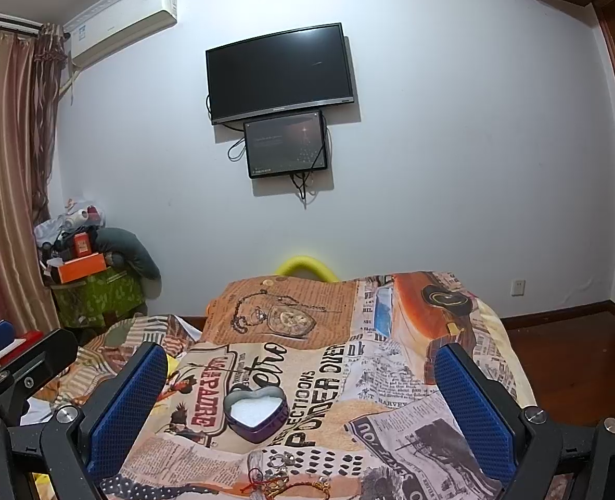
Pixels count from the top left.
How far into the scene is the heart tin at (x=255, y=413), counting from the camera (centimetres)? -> About 44.7 centimetres
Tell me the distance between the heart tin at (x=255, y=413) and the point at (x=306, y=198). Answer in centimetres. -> About 127.9 centimetres
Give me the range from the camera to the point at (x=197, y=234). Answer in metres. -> About 1.751 metres
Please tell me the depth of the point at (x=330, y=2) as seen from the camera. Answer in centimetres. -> About 134.7 centimetres
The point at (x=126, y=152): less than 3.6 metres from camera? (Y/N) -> Y
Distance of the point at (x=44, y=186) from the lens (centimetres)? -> About 165.7 centimetres
